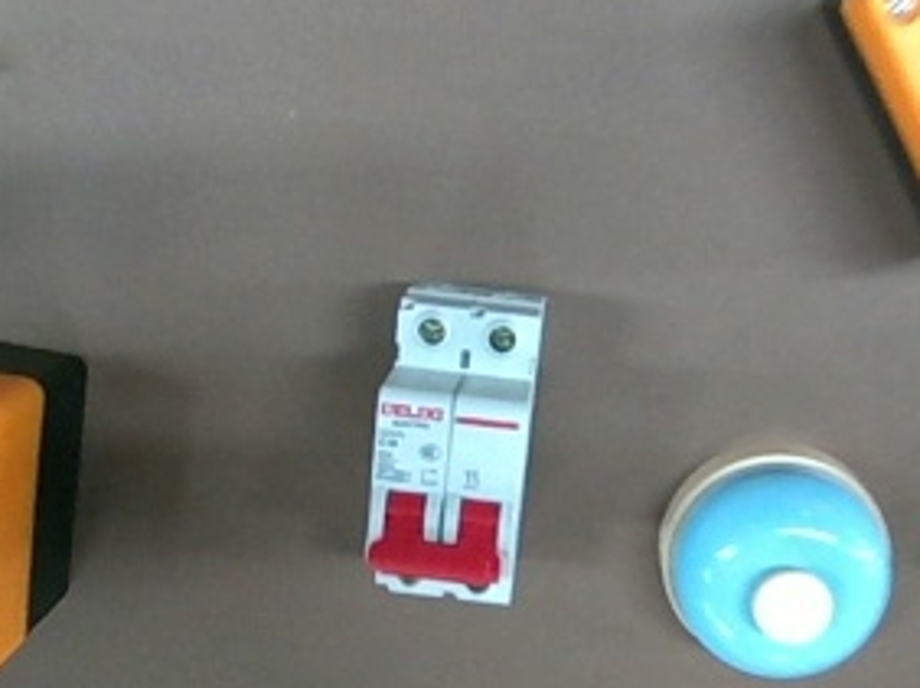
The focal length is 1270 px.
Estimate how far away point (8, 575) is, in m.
0.327
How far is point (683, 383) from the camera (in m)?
0.359
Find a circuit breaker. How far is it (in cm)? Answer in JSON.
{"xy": [458, 396], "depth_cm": 29.8}
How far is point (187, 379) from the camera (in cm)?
36.4
